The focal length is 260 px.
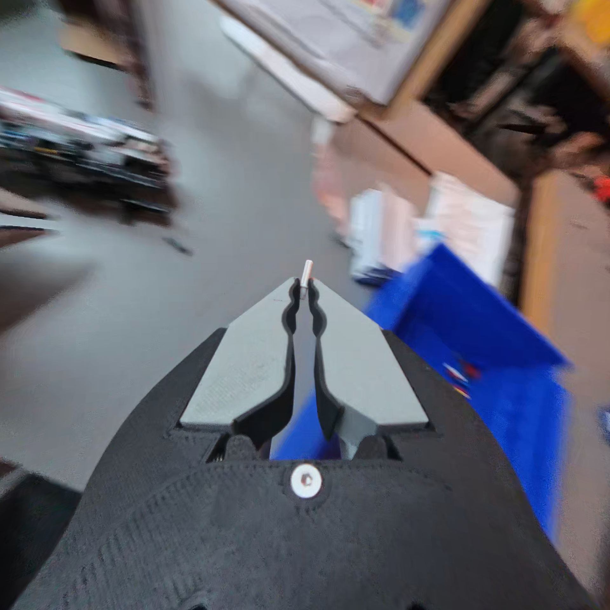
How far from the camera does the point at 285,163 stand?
0.353 m

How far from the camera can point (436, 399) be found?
7.1 cm

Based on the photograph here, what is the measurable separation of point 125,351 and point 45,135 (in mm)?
181

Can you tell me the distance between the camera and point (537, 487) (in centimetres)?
22.4

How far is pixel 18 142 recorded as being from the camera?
195mm

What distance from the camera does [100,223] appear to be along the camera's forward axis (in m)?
0.248

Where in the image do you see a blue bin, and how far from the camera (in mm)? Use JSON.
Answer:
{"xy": [462, 330], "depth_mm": 326}

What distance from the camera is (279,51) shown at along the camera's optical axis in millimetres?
328

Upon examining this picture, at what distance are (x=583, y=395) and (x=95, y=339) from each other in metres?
0.558

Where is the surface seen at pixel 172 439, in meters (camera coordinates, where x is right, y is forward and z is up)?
(-0.031, 0.060, -0.032)

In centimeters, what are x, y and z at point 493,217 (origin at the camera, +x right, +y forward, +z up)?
(33.8, 45.8, 15.6)

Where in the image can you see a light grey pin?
(305,275)

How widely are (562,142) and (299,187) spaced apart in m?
2.322

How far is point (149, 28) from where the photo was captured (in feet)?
1.105

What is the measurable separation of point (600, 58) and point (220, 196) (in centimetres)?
184.0

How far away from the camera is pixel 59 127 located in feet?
0.683

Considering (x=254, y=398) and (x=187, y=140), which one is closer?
(x=254, y=398)

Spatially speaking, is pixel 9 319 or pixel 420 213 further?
pixel 420 213

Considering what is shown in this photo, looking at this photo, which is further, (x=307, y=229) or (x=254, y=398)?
(x=307, y=229)
